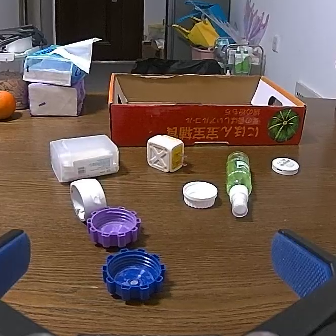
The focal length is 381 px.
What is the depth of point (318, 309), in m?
0.069
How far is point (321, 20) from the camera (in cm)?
151.6
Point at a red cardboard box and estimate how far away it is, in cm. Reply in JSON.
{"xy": [207, 118], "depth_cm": 59.2}
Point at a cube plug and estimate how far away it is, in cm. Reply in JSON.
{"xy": [165, 152], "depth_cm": 51.4}
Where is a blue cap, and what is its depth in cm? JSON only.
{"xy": [134, 274], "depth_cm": 32.9}
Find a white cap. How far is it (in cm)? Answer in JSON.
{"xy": [200, 194], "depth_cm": 44.3}
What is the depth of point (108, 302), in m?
0.300
